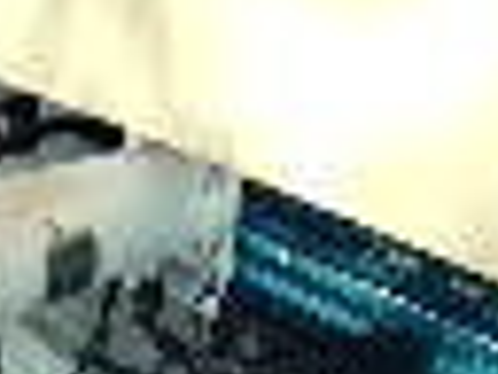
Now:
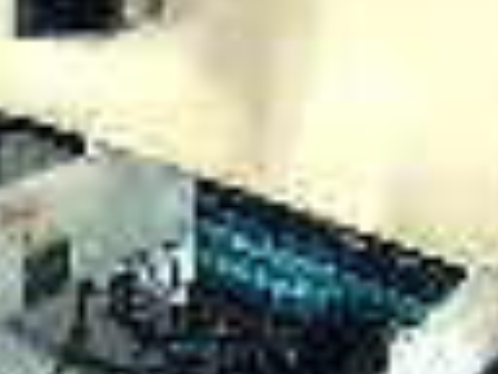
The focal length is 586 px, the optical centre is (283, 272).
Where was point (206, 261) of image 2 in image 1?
[242, 270]
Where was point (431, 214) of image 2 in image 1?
out of view
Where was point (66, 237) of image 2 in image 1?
[92, 233]
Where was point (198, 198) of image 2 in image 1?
[241, 201]
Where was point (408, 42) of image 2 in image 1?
[486, 41]
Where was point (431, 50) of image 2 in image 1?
out of view
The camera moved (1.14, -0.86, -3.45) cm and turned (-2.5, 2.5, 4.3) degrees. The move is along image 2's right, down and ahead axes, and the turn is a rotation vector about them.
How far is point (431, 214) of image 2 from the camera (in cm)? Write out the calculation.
Match in image 1: out of view, so can't triangulate
Depth by eye ≈ 34.3 cm
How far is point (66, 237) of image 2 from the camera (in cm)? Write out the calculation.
Match in image 1: (92, 233)
Lens distortion: too large to triangulate
Depth by eye ≈ 42.0 cm
